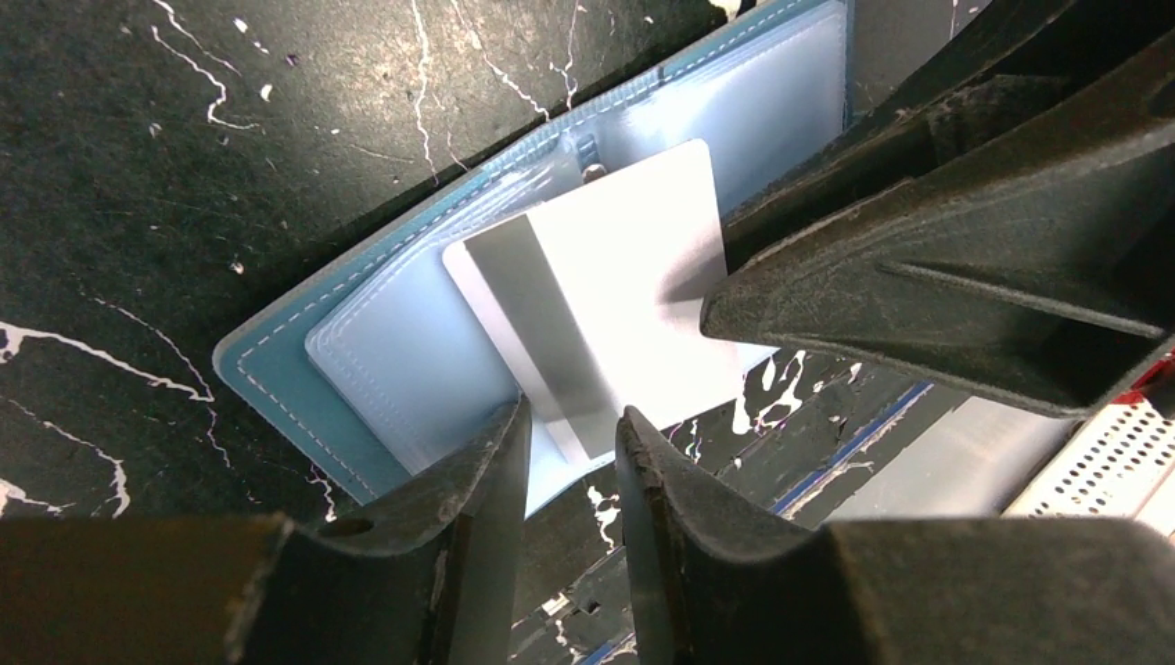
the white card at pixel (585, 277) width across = 54 mm.
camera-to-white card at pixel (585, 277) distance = 128 mm.
